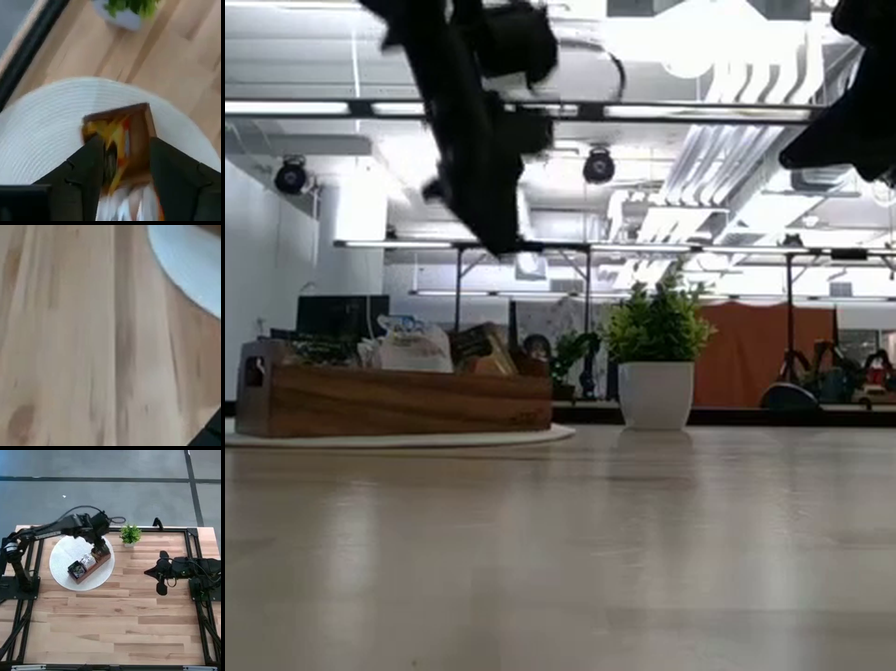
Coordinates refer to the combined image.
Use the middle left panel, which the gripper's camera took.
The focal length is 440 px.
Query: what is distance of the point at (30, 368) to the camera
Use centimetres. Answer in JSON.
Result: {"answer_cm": 37.0}
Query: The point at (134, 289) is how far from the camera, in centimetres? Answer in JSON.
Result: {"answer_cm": 40.4}
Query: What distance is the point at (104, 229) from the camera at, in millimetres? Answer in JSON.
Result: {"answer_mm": 464}
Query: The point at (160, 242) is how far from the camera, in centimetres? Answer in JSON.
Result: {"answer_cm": 43.9}
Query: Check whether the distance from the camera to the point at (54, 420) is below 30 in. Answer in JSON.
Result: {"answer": true}
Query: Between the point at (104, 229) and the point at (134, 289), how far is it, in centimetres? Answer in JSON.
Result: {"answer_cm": 9.4}
